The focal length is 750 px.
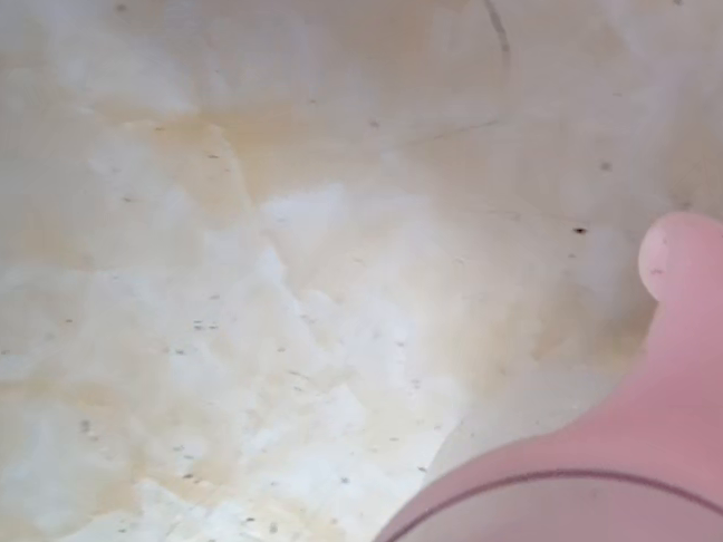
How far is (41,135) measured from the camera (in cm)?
25.5

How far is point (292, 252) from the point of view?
0.232m

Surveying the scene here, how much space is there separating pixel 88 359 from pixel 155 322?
22mm

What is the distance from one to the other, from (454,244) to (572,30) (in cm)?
6.8

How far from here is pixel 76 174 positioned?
0.824 feet

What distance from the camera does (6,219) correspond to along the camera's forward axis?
256mm

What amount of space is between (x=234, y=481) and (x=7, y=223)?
9.8 cm

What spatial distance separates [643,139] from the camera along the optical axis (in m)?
0.206

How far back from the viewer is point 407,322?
22.2cm

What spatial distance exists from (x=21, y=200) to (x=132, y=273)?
0.127 feet

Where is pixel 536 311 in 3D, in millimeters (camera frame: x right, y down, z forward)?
(51, 11, 211)

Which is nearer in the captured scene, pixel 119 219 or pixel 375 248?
pixel 375 248

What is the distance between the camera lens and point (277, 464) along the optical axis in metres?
0.229

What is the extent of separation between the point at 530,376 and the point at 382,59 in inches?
3.83

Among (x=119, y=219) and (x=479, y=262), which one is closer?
(x=479, y=262)

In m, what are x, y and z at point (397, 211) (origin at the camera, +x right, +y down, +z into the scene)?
(0.013, -0.016, 0.224)

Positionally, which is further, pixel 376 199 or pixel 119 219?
pixel 119 219

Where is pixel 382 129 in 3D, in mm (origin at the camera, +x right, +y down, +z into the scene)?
(9, -39, 227)

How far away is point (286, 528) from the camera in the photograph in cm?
22.7

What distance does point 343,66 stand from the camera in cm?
23.1

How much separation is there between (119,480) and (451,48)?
15.1 centimetres
